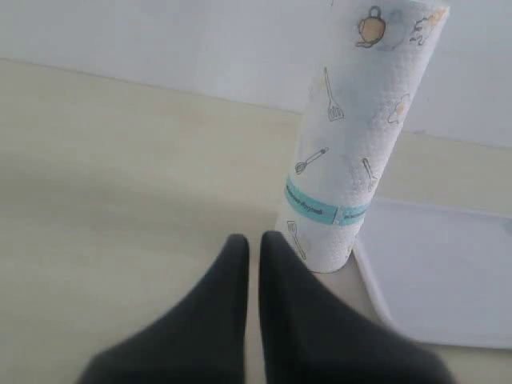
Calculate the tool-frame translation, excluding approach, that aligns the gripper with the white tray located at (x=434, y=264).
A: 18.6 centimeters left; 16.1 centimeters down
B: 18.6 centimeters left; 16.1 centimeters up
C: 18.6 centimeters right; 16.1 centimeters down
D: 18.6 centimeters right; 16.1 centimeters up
C
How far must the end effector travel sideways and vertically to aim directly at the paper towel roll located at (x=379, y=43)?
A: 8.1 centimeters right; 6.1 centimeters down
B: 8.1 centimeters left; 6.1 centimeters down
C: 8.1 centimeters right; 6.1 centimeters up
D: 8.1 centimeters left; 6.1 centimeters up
C
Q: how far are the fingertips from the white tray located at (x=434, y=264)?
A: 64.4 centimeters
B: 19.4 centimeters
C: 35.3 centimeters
C
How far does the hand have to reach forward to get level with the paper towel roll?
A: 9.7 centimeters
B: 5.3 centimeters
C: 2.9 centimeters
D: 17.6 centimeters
D
